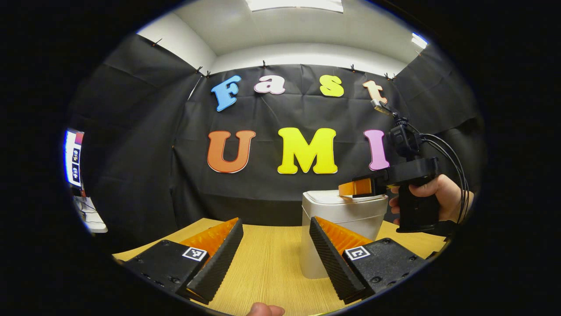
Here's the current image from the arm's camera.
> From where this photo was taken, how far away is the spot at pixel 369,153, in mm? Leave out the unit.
728
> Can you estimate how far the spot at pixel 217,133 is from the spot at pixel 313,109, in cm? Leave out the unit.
63.5
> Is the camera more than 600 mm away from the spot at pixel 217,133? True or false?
true
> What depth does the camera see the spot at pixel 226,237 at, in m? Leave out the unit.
0.099
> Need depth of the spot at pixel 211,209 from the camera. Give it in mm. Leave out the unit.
710
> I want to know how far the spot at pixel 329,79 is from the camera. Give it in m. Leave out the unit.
0.847
